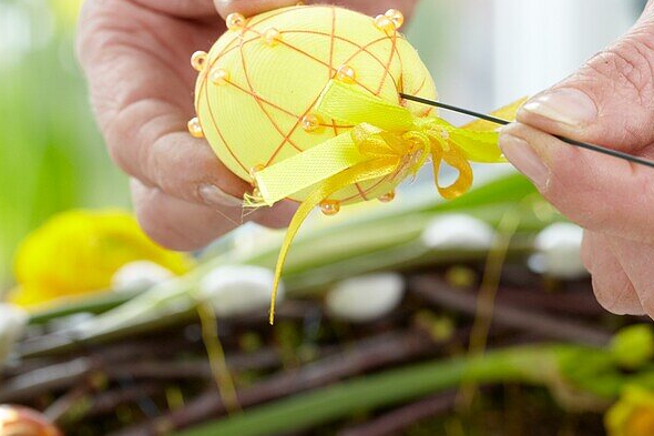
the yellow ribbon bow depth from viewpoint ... 37.9 cm
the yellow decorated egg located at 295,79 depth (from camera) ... 38.3 cm
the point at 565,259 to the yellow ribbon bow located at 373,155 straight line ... 14.9 cm
